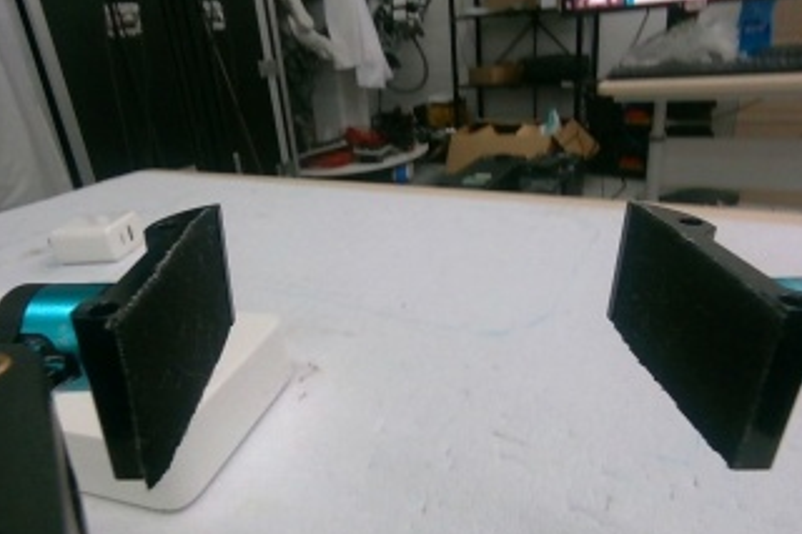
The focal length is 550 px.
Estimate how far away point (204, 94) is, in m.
1.805
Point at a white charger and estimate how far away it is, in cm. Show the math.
Position in the image: (98, 236)
Endpoints: (94, 217), (99, 262)
Size in pixels = sqrt((99 - 94)^2 + (262 - 217)^2) = 45 px
True size ≈ 3.5 cm
Distance from the camera = focal length * true size / size in pixels = 550 * 3.5 / 45 = 42.8 cm
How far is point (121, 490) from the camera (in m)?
0.185
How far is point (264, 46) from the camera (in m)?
2.435
